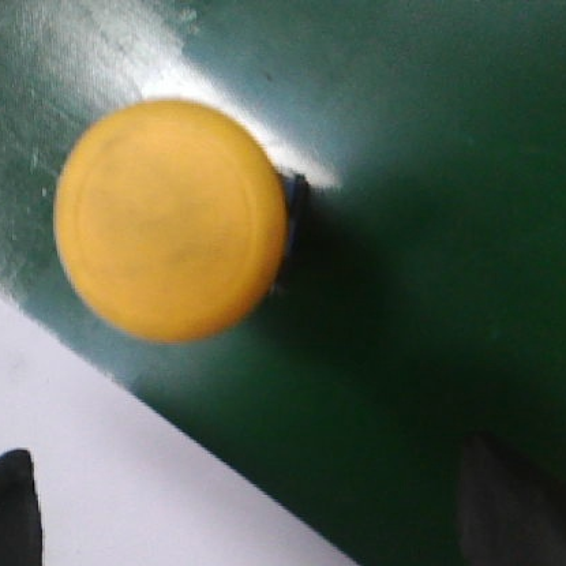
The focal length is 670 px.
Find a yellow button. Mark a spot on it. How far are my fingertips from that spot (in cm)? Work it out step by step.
Where the fingertips would meet: pixel (253, 494), depth ≈ 11.7 cm
Yellow button: pixel (171, 228), depth ≈ 10.2 cm
Forward = object depth − fingertip depth = 10.2 − 11.7 = -1.5 cm
Right of the fingertips ≈ -1.3 cm
Down from the fingertips ≈ -4.5 cm
Distance = √(forward² + right² + down²) = √((-1.5)² + (-1.3)² + (-4.5)²) = 4.9 cm
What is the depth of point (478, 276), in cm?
17.2
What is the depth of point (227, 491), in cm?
26.0
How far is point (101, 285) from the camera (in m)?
0.105
